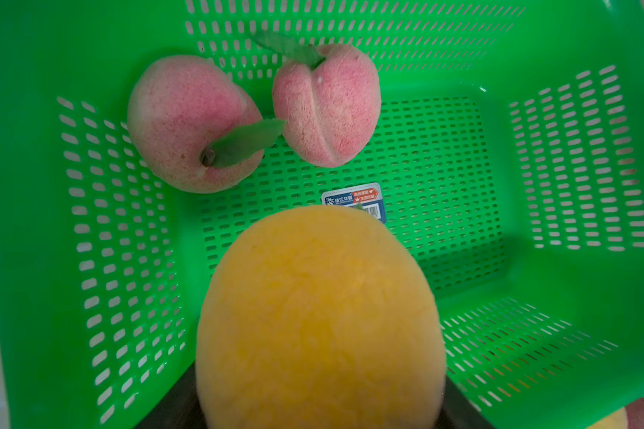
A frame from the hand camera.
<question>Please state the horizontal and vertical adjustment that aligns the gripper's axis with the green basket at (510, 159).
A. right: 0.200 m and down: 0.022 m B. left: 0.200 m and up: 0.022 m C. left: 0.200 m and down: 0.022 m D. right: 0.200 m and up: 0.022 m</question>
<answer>D</answer>
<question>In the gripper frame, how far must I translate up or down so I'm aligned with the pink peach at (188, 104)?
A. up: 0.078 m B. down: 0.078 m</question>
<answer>A</answer>
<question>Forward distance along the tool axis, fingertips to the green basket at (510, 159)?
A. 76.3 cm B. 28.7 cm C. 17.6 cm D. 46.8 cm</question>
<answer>C</answer>
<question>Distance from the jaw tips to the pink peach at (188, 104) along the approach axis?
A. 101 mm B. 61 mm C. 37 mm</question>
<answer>B</answer>
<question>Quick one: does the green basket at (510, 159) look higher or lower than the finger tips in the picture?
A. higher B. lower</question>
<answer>A</answer>
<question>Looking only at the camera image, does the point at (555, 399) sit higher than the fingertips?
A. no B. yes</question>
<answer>A</answer>
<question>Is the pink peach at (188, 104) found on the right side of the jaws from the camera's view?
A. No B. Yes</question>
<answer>A</answer>
